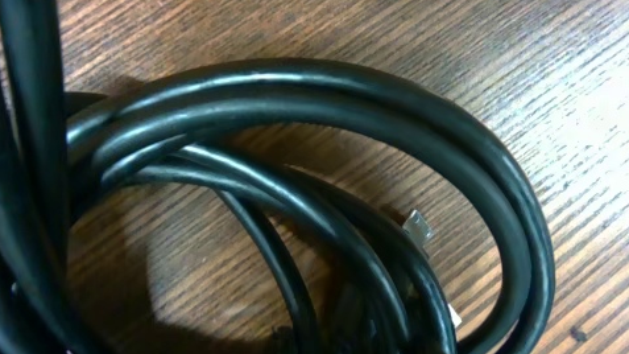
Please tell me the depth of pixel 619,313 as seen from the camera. I'd say 13.7cm.
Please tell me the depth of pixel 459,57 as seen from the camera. Somewhere near 10.7cm.
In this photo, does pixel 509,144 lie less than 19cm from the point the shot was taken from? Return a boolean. True
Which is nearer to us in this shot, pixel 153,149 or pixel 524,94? Pixel 153,149 is nearer.
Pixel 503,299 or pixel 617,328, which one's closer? Should be pixel 503,299.
